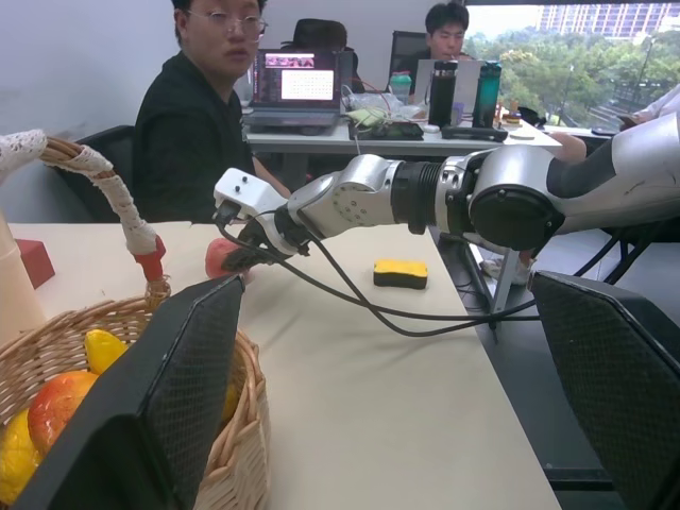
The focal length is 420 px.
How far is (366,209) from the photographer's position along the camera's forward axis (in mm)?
407

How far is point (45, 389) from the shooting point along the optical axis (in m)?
0.269

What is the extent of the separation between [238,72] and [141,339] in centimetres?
98.4

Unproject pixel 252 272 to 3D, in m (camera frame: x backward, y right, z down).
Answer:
(-0.582, -0.119, 0.022)

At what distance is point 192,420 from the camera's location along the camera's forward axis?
6.9cm

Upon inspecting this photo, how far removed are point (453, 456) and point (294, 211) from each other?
0.917 feet

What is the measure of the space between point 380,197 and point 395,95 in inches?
50.20

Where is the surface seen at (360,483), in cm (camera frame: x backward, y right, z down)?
(-31.8, 1.7, 17.4)

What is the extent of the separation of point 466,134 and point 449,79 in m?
0.178

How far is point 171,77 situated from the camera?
898 mm

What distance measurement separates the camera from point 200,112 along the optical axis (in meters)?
0.886

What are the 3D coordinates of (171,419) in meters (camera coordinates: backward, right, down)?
(-0.063, -0.025, 0.025)

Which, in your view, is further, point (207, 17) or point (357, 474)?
point (207, 17)

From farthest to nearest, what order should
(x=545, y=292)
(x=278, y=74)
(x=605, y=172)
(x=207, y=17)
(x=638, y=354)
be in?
(x=278, y=74)
(x=207, y=17)
(x=605, y=172)
(x=545, y=292)
(x=638, y=354)

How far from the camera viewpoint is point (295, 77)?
1460 mm

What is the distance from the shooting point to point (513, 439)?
13.95 inches

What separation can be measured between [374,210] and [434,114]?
1.044 m

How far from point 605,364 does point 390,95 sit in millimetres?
1568

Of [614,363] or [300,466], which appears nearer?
[614,363]

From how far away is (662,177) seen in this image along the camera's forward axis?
269 mm

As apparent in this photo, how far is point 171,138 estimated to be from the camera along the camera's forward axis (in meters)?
0.884

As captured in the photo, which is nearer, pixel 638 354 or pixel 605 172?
pixel 638 354

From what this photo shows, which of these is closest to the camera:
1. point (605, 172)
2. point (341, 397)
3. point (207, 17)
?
point (605, 172)
